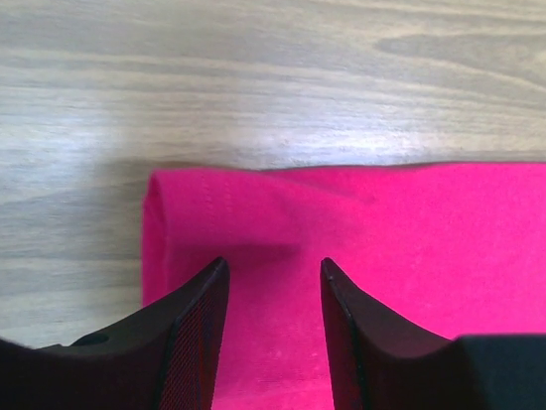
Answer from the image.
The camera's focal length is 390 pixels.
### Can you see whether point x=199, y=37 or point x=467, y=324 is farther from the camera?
Point x=467, y=324.

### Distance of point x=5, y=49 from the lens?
0.123 metres.

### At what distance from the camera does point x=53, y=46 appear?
0.127 metres.

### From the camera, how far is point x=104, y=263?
0.144 metres.

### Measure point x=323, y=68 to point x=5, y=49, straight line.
0.106 metres.

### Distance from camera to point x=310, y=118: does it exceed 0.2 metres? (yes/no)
No.

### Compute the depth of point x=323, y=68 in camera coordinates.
0.153 metres.

